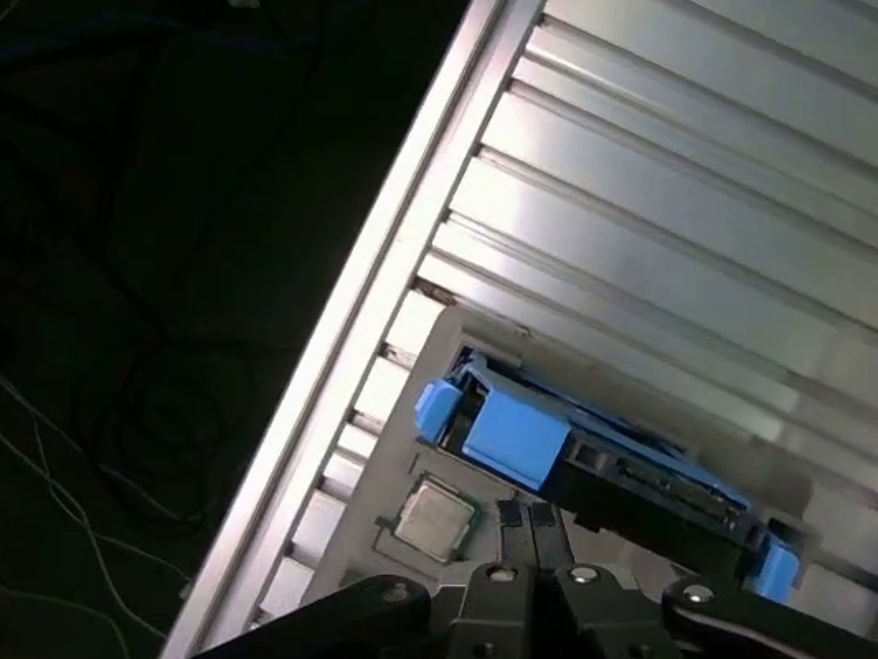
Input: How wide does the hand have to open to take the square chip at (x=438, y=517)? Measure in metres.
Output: Around 0.037 m.
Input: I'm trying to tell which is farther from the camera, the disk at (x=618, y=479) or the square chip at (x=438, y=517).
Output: The square chip.
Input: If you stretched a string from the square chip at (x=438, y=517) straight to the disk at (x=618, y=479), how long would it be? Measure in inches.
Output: Around 6.3 in.
